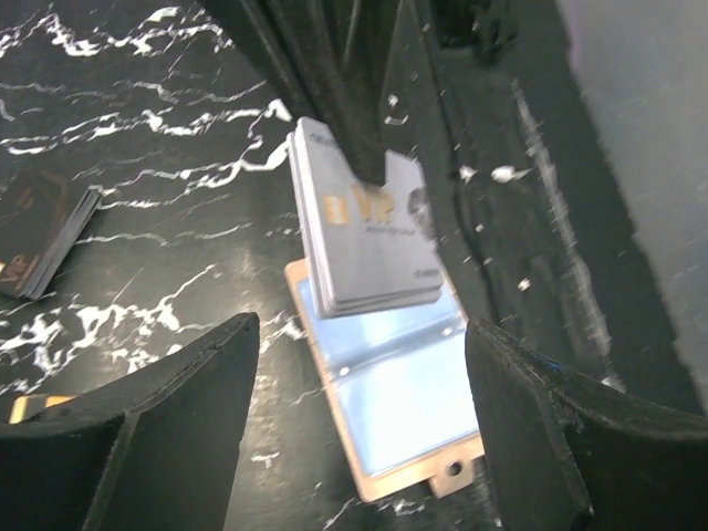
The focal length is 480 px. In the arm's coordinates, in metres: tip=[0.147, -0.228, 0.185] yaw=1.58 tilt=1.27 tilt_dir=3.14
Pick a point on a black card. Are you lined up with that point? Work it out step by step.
Black card: at (4, 251)
Going straight down, the gripper lands at: (358, 326)
Offset right in the image ≈ -0.235 m
Offset up in the image ≈ 0.091 m
Image right, in the arm's axes = (cos(yaw), sin(yaw)) = (cos(1.58), sin(1.58)) = (-0.009, 1.000)
Image up, in the arm's axes = (-sin(yaw), cos(yaw)) = (-1.000, -0.009)
Move = offset right × image right + offset up × image up = -0.235 × (-0.009, 1.000) + 0.091 × (-1.000, -0.009) = (-0.089, -0.236) m
Goal = tip + move = (0.147, -0.228) + (-0.089, -0.236) = (0.058, -0.464) m
Distance to move = √((-0.089)² + (-0.236)²) = 0.252 m
Lined up (within 0.02 m)? 0.252 ≥ 0.02, so no
